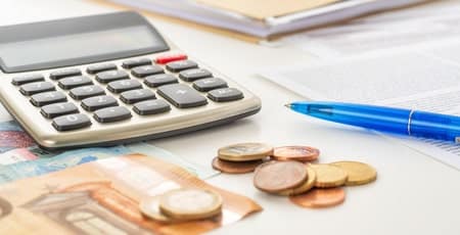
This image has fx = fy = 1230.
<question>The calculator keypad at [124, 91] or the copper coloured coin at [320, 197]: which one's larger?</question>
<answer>the calculator keypad</answer>
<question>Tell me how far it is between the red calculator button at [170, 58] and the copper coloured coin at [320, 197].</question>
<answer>roughly 14.8 centimetres</answer>
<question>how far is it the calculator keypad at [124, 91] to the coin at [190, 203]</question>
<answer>roughly 10.4 centimetres</answer>
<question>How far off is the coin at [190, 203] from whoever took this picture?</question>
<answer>roughly 47.2 centimetres</answer>
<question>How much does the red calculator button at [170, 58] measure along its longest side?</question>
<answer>roughly 1.5 centimetres</answer>
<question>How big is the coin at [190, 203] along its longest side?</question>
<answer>roughly 2.4 centimetres</answer>
